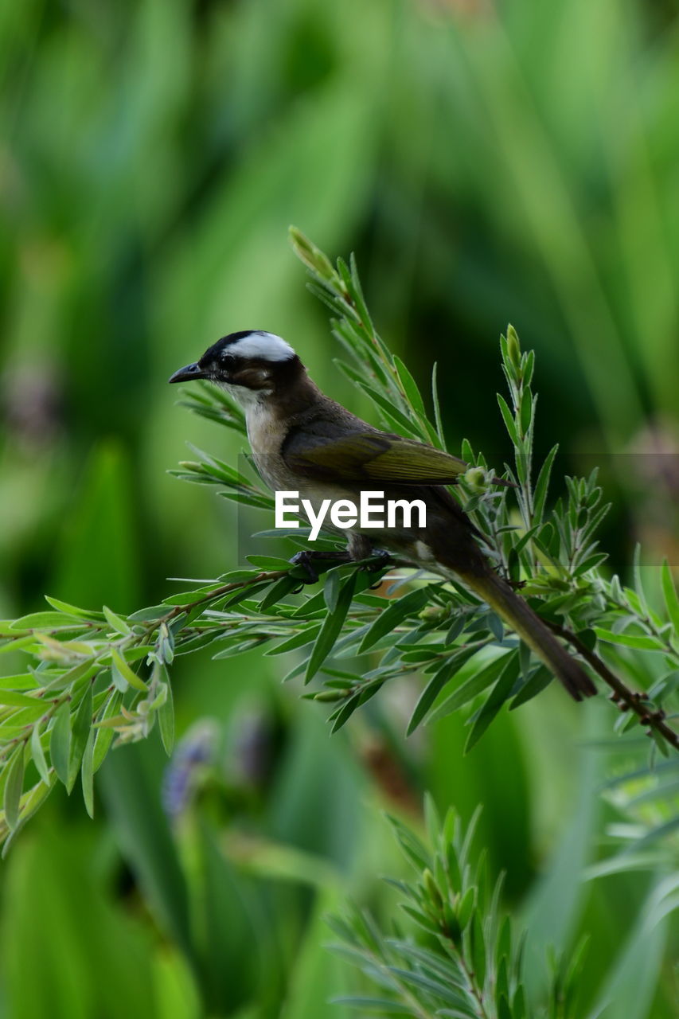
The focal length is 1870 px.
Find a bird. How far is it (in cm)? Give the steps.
Location: (359, 466)
Edge pixels: (212, 345), (595, 687)
Apparent size = √((595 - 212)² + (687 - 345)²) = 513 px
Actual size ≈ 17.5 cm
Distance = focal length · actual size / apparent size = 1870 · 17.5 / 513 = 63.8 cm
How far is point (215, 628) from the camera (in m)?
0.611
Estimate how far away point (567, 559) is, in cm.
62.2
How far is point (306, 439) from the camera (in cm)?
65.7
